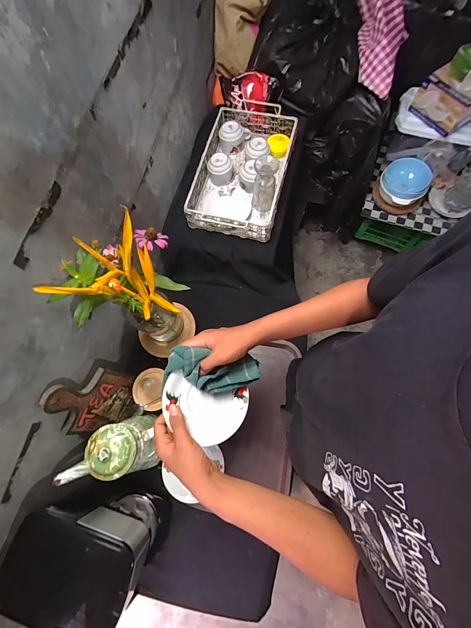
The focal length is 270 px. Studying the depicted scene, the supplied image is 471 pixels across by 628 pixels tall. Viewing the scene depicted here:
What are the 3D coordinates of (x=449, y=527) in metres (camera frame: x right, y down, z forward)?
(0.138, 0.138, 0.176)

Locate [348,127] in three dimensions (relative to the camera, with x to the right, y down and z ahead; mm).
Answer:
(368, -606, 886)

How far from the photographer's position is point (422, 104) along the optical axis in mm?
914

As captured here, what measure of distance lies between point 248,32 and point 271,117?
0.949 ft

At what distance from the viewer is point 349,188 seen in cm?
111.5

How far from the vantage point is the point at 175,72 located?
27.87 inches

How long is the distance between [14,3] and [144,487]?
2.734 feet

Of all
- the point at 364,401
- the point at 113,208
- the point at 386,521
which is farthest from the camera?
the point at 113,208

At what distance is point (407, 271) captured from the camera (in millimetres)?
335

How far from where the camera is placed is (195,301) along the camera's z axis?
78.3 cm

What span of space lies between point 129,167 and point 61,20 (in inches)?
9.62

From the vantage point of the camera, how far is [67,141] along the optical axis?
424 mm

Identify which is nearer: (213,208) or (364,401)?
(364,401)

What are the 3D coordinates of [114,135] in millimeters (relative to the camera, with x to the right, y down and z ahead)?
(-235, -346, 531)

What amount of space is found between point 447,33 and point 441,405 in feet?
4.07

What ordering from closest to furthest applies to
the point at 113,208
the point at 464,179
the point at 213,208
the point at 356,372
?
1. the point at 356,372
2. the point at 113,208
3. the point at 213,208
4. the point at 464,179

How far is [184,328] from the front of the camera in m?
0.75

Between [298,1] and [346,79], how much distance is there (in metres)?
0.24

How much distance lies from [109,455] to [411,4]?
1461 mm

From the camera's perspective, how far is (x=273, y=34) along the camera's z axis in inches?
29.31

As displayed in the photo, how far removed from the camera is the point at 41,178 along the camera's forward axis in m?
0.40

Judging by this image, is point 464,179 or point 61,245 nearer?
point 61,245

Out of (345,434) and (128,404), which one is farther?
(128,404)
